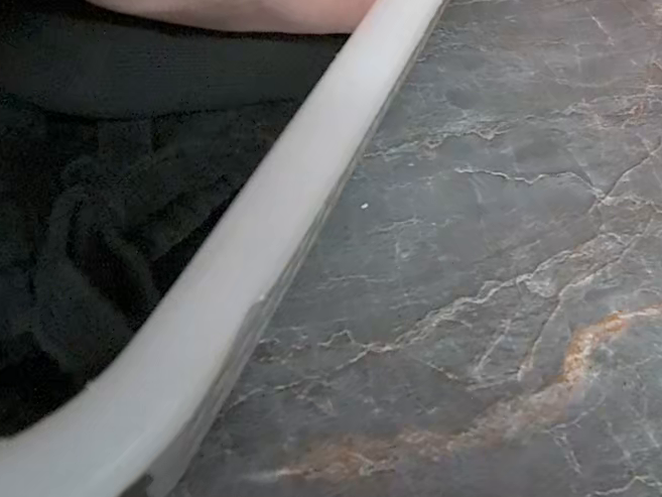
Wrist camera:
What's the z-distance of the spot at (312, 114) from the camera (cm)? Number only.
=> 13.7
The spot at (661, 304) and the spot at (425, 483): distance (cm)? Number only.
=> 9.7
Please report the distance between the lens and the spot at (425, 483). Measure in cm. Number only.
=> 20.0
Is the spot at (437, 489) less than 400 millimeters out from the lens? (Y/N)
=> Y.
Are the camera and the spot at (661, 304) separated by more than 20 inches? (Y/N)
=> N.
